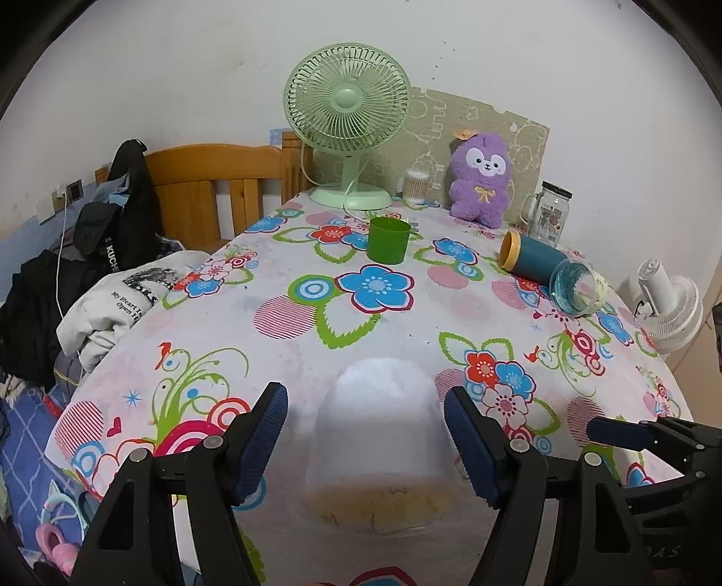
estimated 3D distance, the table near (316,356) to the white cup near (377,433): 0.12 metres
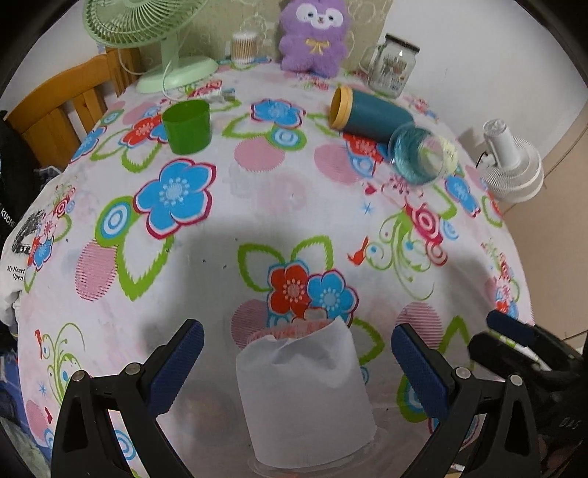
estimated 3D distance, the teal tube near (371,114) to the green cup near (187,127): 0.21 metres
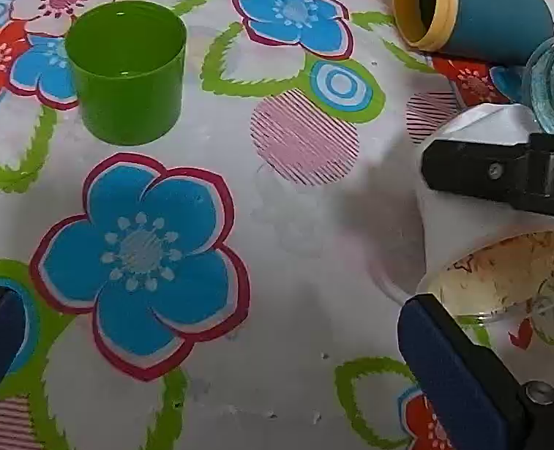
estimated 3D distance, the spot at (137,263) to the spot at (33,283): 0.04 metres
